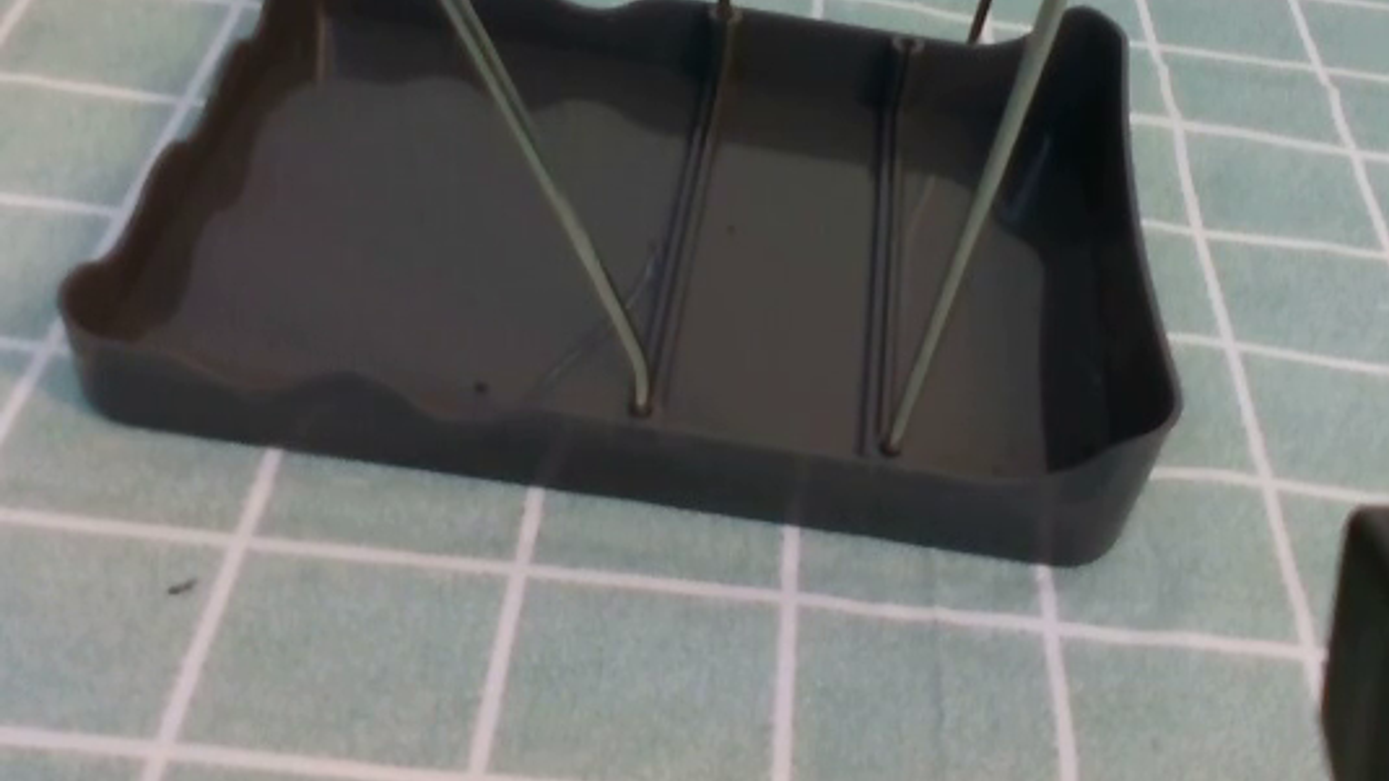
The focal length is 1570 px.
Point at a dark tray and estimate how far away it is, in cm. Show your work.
Position in the image: (344, 273)
Edge pixels: (166, 152), (1152, 299)
Apparent size = sqrt((1152 - 166)**2 + (299 - 152)**2) = 997 px
True size ~ 27.1 cm
Depth = focal length * true size / apparent size = 1570 * 27.1 / 997 = 42.7 cm
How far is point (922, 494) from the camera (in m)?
0.368
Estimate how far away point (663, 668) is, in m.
0.348
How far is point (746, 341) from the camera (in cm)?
42.8
